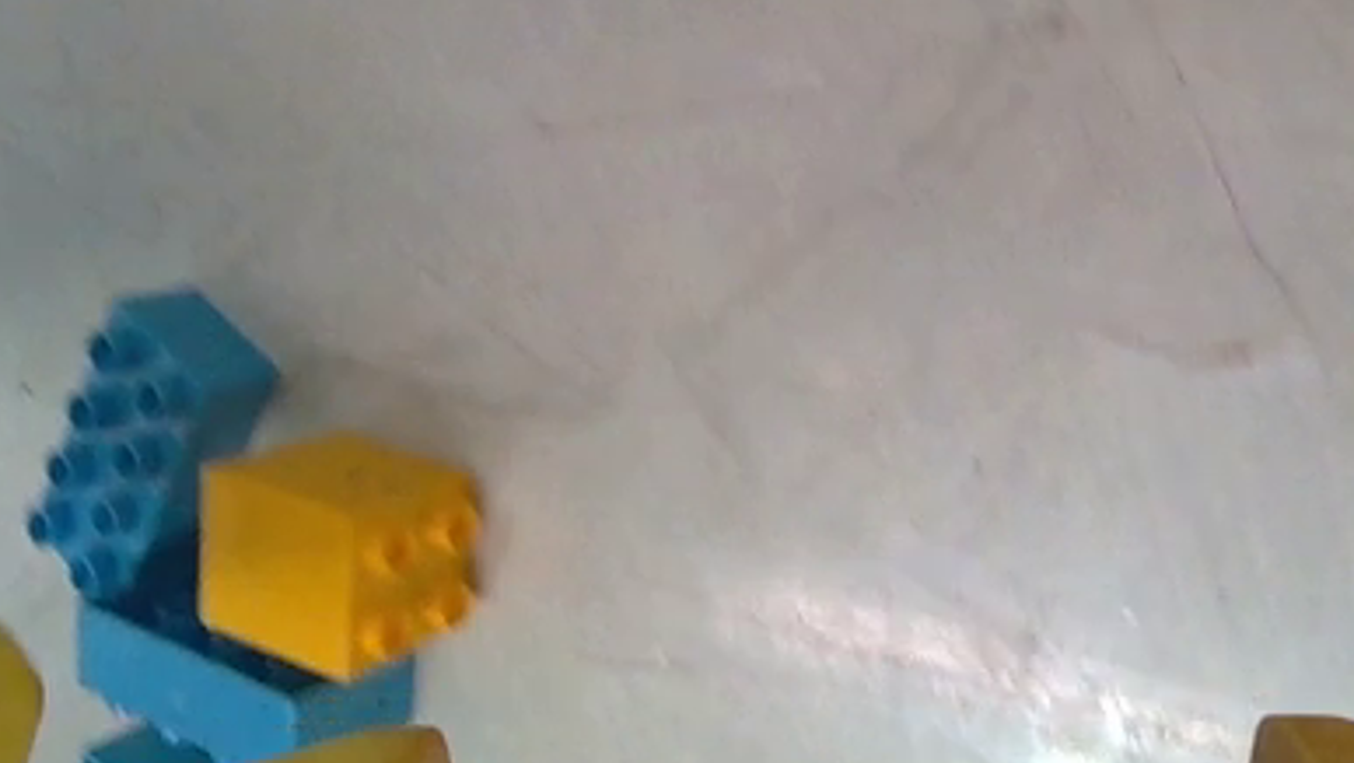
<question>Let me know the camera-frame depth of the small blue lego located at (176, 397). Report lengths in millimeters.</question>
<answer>Around 273 mm</answer>
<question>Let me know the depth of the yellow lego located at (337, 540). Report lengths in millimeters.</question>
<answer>Around 241 mm</answer>
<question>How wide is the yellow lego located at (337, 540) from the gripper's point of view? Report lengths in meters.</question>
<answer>Around 0.049 m</answer>
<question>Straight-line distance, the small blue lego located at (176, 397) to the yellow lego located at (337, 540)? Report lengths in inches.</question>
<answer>Around 2.3 in</answer>
